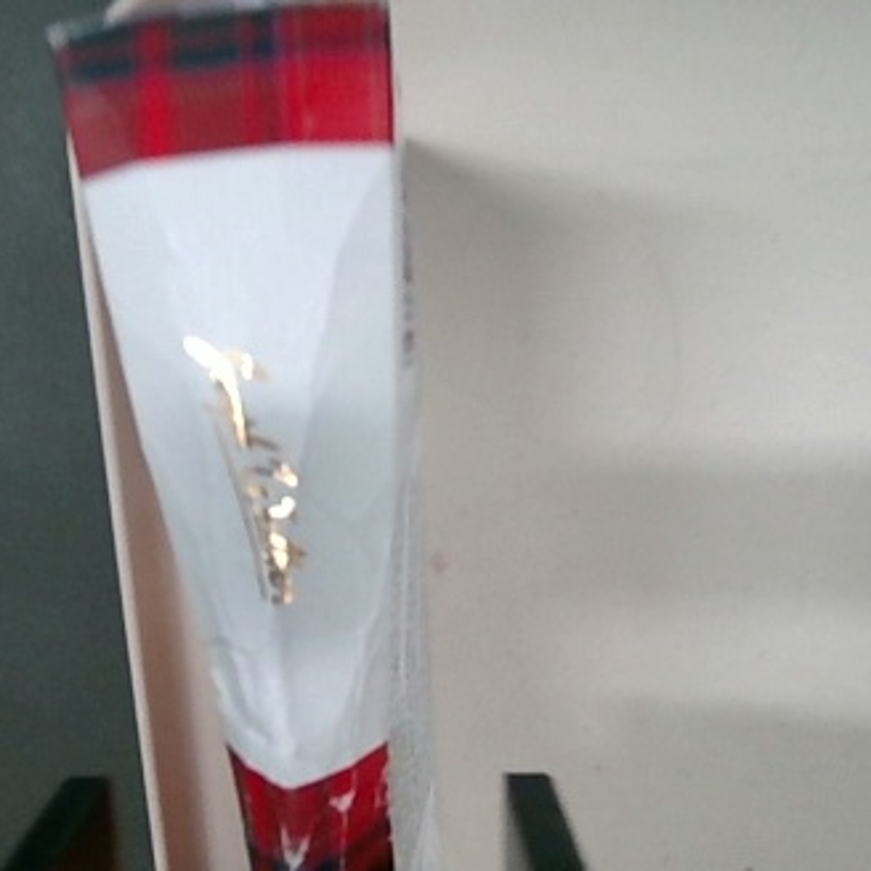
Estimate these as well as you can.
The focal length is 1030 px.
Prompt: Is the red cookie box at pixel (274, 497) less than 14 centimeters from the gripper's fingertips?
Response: Yes

